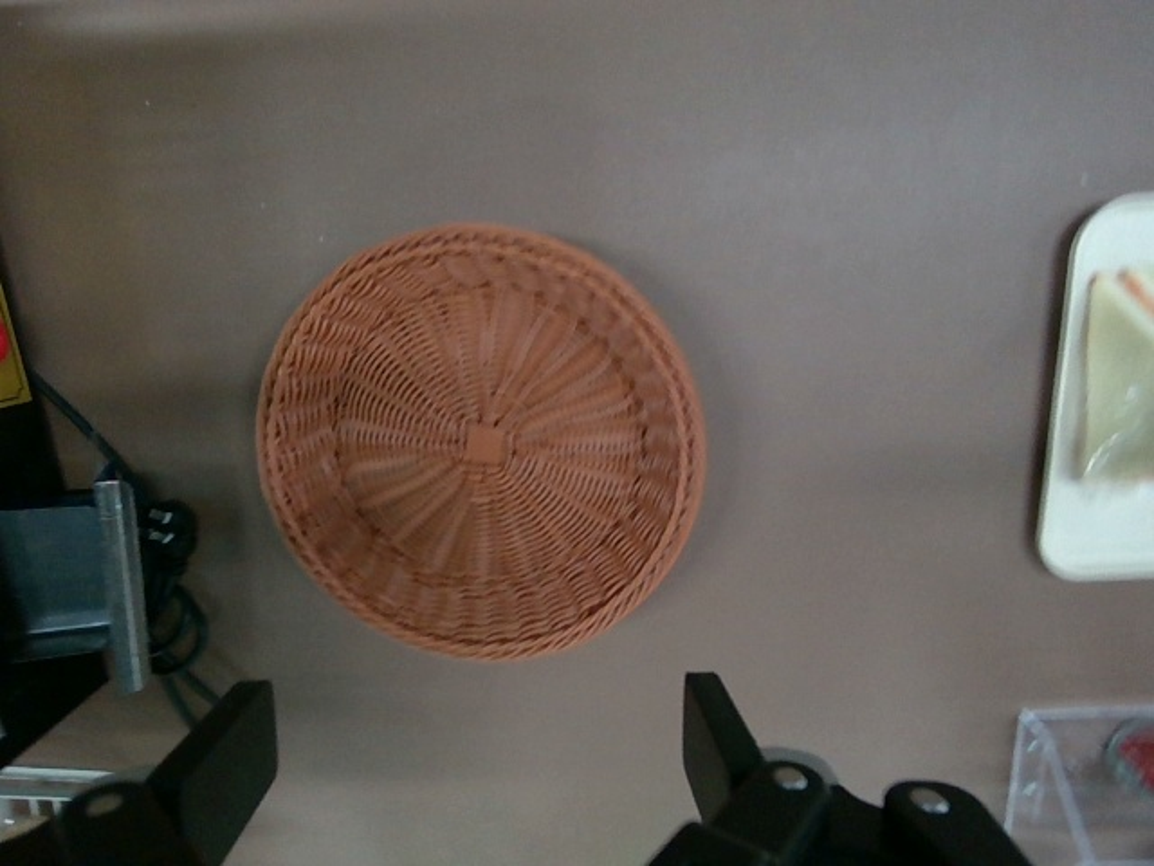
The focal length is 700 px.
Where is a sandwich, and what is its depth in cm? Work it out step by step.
Location: (1117, 388)
Edge pixels: (1117, 273), (1117, 480)
Size in the image = 480 - 273 = 207 px
Real size ≈ 14.7 cm
Depth = focal length · real size / size in the image = 700 · 14.7 / 207 = 49.7 cm
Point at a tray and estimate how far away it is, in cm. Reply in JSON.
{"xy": [1066, 524], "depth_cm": 51.0}
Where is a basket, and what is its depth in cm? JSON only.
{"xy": [480, 439], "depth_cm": 49.8}
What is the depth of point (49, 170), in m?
0.470
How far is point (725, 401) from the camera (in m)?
0.498
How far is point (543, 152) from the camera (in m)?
0.460
